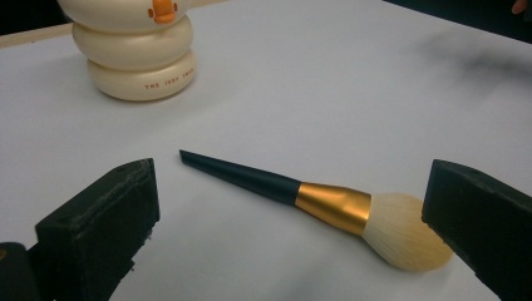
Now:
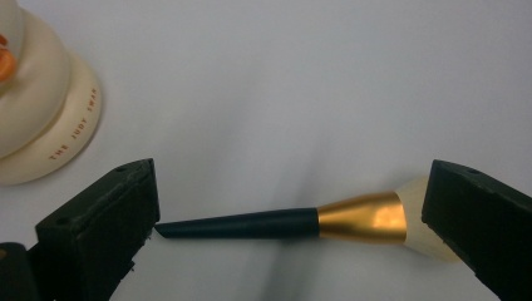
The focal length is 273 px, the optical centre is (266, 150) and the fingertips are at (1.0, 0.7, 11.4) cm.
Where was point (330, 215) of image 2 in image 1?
[310, 190]
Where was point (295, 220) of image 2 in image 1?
[281, 181]
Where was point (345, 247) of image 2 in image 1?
[314, 221]
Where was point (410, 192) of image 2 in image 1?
[383, 200]
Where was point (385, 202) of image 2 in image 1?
[357, 197]
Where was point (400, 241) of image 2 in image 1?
[360, 231]
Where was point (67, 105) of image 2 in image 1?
[174, 65]
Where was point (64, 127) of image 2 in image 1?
[164, 75]
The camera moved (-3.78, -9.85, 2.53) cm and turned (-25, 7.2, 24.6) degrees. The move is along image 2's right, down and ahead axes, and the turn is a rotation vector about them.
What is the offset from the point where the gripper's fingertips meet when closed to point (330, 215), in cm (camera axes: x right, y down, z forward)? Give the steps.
Match in image 1: (310, 190)
Lens distortion: small
Without the rotation = (310, 190) rotated by (25, -7.2, -24.6) degrees = (264, 57)
Parallax in y = 57 - 215 = -158 px
Pixels from centre = 57 - 150 = -93 px
Depth = (focal length · move down - pixels from centre · move ahead) / parallax = (273 · (-9.85) - (-93) · 2.53) / (-158) = (-2689.05 - (-235.29)) / (-158) = -2453.76 / (-158) = 15.5 cm
Right of the camera = (x - centre x) · depth / focal length = (330 - 266) · 15.5 / 273 = 3.6 cm
Down from the camera = (y - centre y) · depth / focal length = (215 - 150) · 15.5 / 273 = 3.7 cm
From the fingertips = (right, down, depth) - fingertips = (3.6, 3.7, 15.5) - (1.0, 0.7, 11.4) = (2.6, 3.0, 4.1) cm
Would closing now pinch that exact spot? no
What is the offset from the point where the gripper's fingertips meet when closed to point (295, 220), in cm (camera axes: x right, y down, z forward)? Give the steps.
Match in image 1: (281, 181)
Lens distortion: small
Without the rotation = (281, 181) rotated by (25, -7.2, -24.6) degrees = (233, 60)
Parallax in y = 60 - 220 = -160 px
Pixels from centre = 60 - 150 = -90 px
Depth = (focal length · move down - pixels from centre · move ahead) / parallax = (273 · (-9.85) - (-90) · 2.53) / (-160) = (-2689.05 - (-227.7)) / (-160) = -2461.35 / (-160) = 15.4 cm
Right of the camera = (x - centre x) · depth / focal length = (295 - 266) · 15.4 / 273 = 1.6 cm
Down from the camera = (y - centre y) · depth / focal length = (220 - 150) · 15.4 / 273 = 3.9 cm
From the fingertips = (right, down, depth) - fingertips = (1.6, 3.9, 15.4) - (1.0, 0.7, 11.4) = (0.6, 3.2, 4.0) cm
Would closing now pinch that exact spot? no
